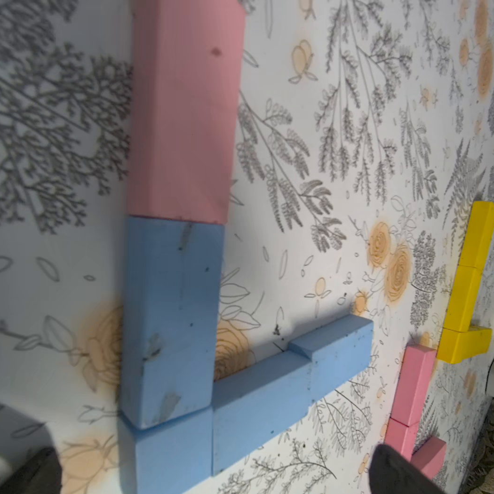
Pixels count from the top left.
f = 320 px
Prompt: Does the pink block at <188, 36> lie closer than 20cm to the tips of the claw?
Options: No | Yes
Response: Yes

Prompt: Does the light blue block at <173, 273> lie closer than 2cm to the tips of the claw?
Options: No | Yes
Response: No

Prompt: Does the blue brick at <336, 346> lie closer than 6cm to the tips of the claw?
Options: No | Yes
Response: No

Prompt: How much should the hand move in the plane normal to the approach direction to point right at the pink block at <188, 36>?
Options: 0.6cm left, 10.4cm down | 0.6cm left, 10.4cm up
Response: 0.6cm left, 10.4cm up

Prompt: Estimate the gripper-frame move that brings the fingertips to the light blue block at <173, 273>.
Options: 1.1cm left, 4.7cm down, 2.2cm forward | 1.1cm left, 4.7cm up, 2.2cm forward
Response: 1.1cm left, 4.7cm up, 2.2cm forward

